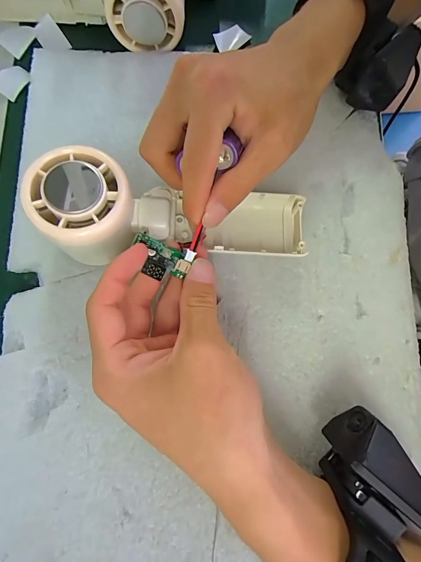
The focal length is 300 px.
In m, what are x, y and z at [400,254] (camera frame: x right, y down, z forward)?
(0.135, -0.019, 0.212)

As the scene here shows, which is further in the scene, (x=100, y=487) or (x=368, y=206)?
(x=368, y=206)

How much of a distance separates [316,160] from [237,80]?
0.353 ft

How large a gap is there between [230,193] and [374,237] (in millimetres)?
116

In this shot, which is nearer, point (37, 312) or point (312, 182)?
point (37, 312)

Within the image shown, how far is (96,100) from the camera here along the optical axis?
228mm

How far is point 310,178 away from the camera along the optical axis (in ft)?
0.735

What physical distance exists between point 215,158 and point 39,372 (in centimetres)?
17.3

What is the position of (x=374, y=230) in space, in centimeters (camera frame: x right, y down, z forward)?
(11.7, -3.6, 21.3)

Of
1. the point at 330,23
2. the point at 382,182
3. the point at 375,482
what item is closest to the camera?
the point at 375,482

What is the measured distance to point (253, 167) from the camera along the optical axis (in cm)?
16.3

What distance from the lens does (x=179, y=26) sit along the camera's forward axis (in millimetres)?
223

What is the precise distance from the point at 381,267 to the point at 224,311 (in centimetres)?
11.4

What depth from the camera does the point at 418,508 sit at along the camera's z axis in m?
0.156

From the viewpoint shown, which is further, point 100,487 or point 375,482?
point 100,487

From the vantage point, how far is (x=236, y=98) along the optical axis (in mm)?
147

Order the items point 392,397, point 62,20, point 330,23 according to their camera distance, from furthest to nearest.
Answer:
point 62,20, point 392,397, point 330,23

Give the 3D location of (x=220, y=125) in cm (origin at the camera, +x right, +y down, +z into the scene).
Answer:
(0.5, -7.8, 15.0)

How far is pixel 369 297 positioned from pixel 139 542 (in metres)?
0.211

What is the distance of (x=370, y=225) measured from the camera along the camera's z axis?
0.214 meters

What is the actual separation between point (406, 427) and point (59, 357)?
0.232 meters

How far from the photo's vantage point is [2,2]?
0.780 feet

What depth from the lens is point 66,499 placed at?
18.2cm
